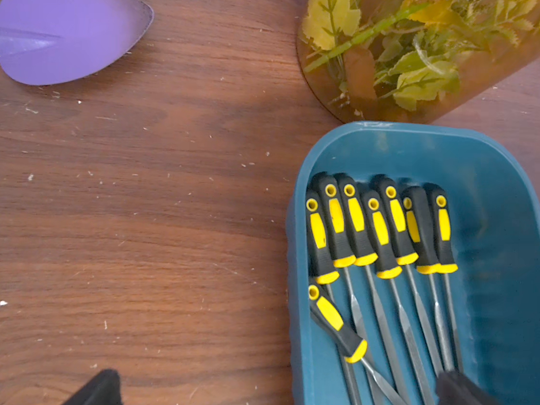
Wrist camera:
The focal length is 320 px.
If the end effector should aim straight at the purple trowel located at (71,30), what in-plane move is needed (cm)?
14.1 cm left, then 8.1 cm up

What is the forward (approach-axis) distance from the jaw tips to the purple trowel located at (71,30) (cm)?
18.7 cm

